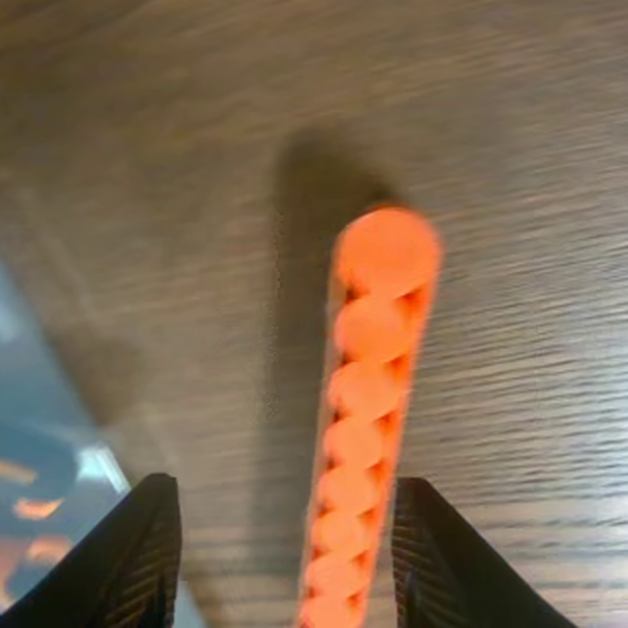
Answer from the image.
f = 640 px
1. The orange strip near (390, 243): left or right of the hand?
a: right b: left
a
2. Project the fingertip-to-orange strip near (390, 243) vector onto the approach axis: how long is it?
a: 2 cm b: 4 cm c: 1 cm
b
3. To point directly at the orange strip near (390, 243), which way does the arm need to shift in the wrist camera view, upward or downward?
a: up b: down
a
